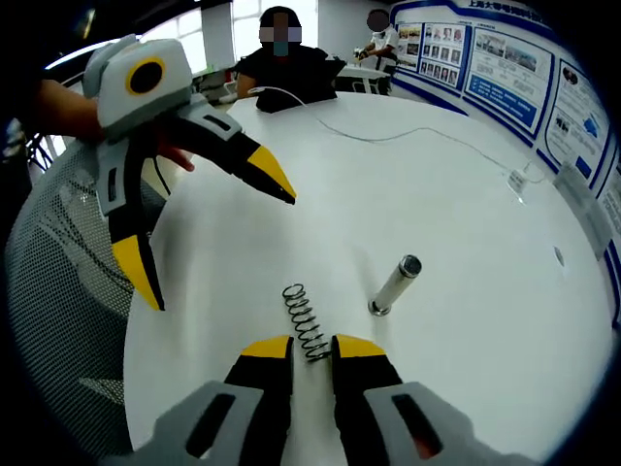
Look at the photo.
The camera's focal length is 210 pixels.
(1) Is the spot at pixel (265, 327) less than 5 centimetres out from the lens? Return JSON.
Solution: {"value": false}
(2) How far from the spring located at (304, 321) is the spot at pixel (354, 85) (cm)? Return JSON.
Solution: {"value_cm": 236.5}
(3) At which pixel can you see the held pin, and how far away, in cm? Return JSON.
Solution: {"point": null, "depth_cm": null}
